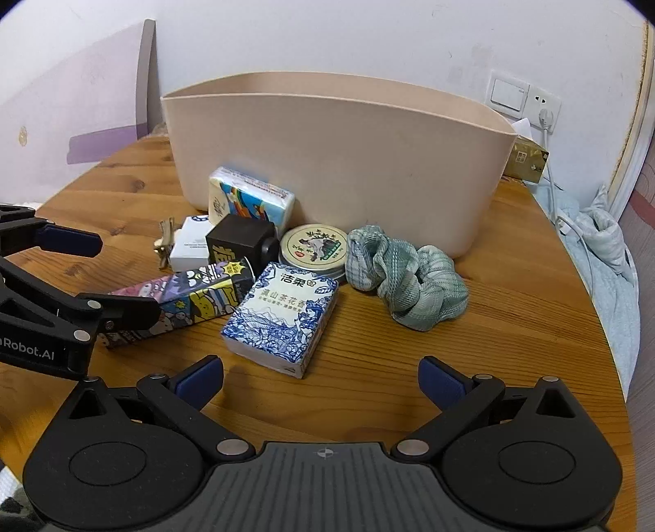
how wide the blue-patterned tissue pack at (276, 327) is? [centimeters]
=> 4.9 centimetres
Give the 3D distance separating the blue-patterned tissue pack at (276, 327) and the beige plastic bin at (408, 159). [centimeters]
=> 13.1 centimetres
